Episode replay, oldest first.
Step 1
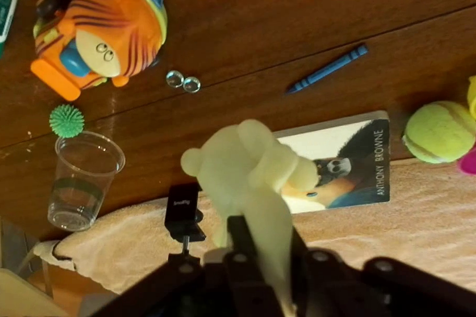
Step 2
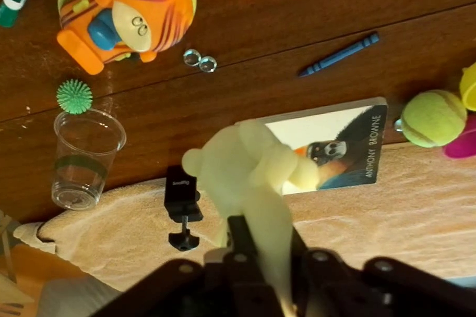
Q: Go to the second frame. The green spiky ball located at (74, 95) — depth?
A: 43 cm
